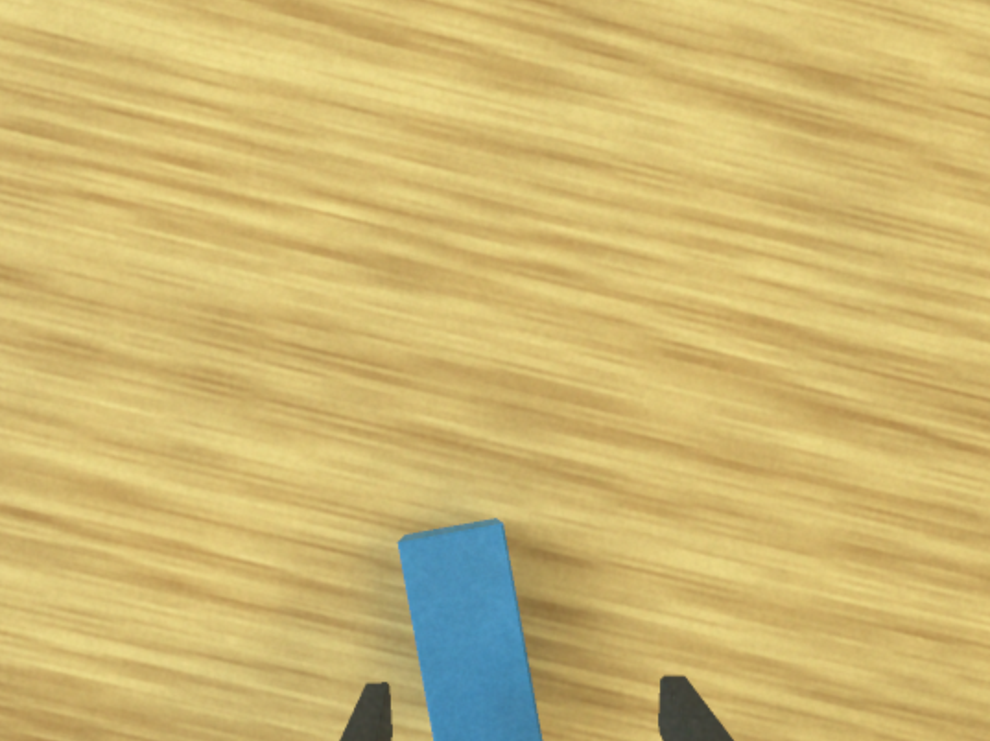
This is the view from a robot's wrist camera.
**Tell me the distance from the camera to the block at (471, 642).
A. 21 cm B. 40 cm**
A

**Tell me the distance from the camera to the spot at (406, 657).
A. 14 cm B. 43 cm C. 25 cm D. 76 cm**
C

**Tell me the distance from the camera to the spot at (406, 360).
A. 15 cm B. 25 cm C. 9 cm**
B

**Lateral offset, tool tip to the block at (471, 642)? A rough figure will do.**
1 cm to the left

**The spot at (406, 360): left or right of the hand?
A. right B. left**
B

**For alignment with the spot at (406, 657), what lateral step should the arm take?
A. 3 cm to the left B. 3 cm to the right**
A

